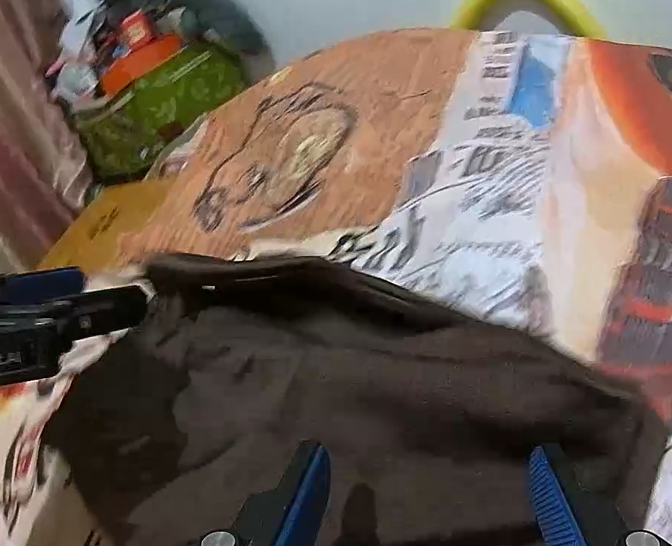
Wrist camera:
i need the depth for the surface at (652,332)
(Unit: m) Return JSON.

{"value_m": 0.151}

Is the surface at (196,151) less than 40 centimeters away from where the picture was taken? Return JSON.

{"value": false}

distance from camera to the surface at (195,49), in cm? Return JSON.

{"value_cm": 143.0}

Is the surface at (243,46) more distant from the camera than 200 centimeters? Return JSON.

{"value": false}

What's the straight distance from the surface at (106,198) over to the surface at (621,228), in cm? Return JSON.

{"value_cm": 94.2}

